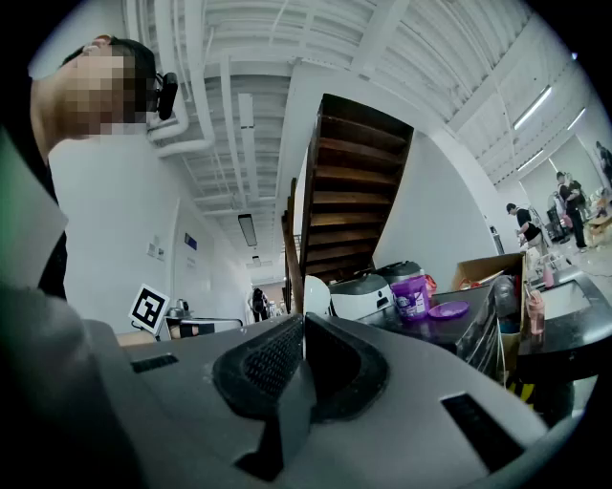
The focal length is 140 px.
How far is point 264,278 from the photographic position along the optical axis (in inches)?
182.07

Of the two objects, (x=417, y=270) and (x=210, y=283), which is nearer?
(x=417, y=270)

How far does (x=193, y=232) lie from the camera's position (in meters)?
1.502

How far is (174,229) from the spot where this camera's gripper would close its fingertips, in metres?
1.534

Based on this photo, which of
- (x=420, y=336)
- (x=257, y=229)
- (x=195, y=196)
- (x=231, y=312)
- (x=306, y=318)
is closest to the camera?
(x=306, y=318)

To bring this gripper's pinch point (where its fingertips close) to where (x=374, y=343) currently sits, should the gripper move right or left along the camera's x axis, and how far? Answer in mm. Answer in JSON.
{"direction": "right", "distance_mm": 40}

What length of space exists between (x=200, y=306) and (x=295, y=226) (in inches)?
69.35

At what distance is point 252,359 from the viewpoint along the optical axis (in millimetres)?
57

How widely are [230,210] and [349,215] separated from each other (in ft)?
5.437

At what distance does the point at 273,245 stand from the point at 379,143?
3.596 m

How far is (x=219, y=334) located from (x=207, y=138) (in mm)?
1361

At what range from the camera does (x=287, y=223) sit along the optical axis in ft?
7.628

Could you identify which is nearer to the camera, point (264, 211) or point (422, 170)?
point (422, 170)

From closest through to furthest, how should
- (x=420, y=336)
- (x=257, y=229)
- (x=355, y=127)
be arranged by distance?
(x=420, y=336), (x=355, y=127), (x=257, y=229)

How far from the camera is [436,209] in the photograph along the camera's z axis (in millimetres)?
1259

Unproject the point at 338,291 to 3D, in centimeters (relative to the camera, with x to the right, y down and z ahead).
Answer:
(27.2, 38.0, 108.8)

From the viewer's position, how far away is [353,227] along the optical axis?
199.3 centimetres

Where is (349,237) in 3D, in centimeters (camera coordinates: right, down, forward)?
(63.6, -9.0, 198.0)

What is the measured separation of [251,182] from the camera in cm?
154.4

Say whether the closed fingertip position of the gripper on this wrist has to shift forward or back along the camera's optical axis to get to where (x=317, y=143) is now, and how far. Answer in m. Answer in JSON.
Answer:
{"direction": "forward", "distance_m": 1.034}

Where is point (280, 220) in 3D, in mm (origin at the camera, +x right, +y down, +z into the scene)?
(-420, -416, 2504)

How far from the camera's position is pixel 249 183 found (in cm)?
156.9

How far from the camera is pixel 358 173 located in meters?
1.489

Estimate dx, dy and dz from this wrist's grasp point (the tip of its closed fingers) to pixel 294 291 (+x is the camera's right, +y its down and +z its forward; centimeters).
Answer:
(-14.6, 65.5, 194.5)

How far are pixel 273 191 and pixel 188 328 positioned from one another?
219.8 centimetres

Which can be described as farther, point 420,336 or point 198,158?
point 198,158

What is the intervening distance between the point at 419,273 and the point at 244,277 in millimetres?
4382
